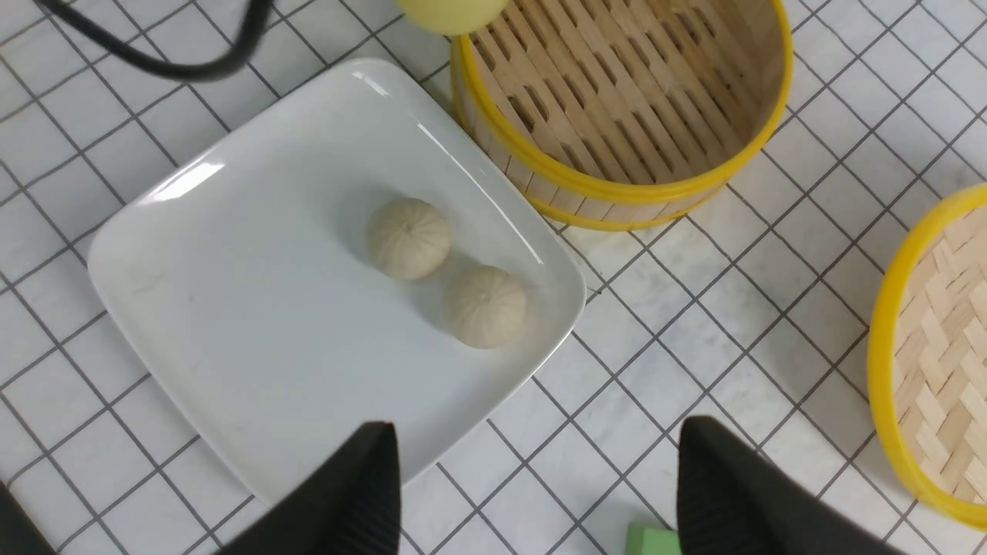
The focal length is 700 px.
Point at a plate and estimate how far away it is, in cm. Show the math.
Location: (293, 345)
Opposite edges: (183, 412), (491, 162)
Size in the image = sqrt((491 - 183)^2 + (412 - 162)^2) = 397 px
Real size ≈ 24.3 cm
Depth = focal length * real size / size in the image = 700 * 24.3 / 397 = 42.8 cm
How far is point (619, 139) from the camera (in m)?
0.475
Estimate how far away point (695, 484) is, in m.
0.108
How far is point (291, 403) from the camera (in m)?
0.427
